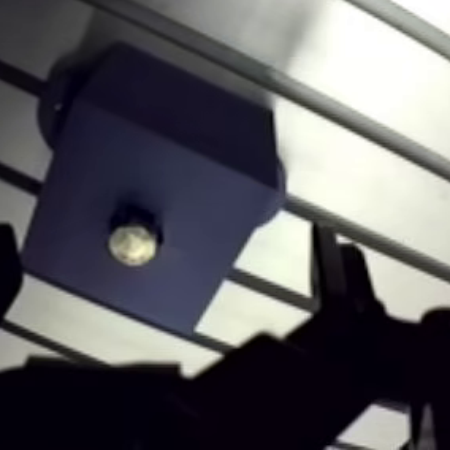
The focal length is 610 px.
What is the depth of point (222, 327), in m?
0.323
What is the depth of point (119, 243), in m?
0.201
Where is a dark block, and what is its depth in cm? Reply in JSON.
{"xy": [167, 143], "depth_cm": 19.7}
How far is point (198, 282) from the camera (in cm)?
22.1
